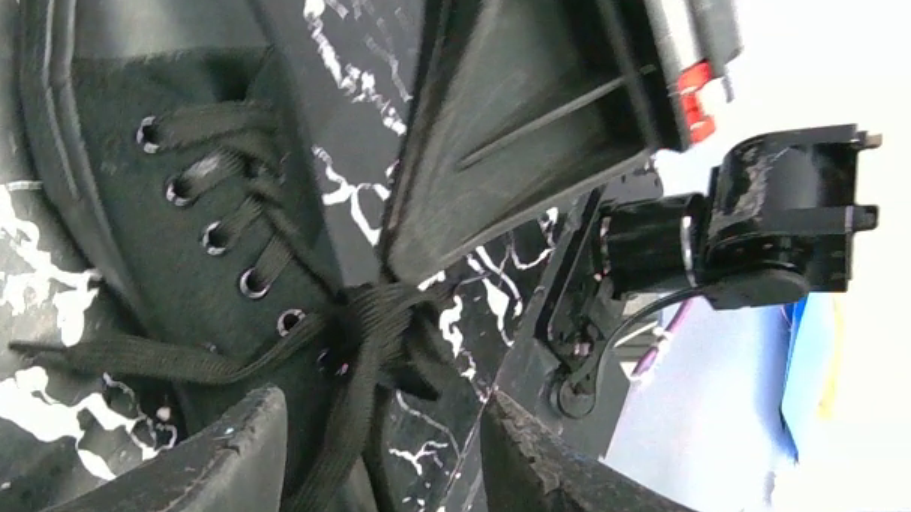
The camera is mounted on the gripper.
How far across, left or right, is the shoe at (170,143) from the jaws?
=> It comes to 0.06 m left.
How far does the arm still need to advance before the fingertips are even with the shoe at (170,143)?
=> Around 0.07 m to go.
